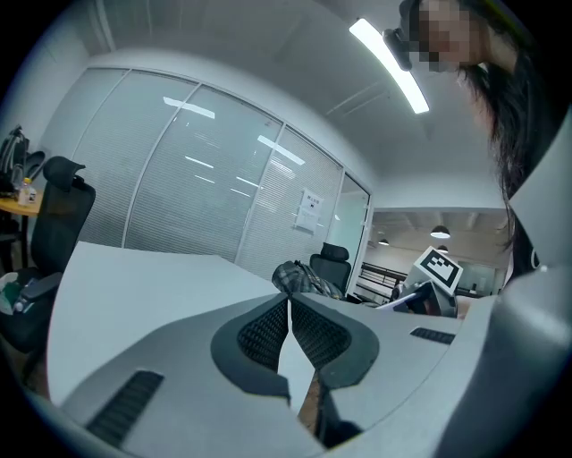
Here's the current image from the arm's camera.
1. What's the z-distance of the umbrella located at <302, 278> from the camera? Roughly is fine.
Roughly 18 cm
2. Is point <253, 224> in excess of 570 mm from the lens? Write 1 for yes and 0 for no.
1
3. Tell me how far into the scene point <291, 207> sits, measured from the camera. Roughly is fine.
Roughly 147 cm
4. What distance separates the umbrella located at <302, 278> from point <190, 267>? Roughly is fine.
Roughly 75 cm
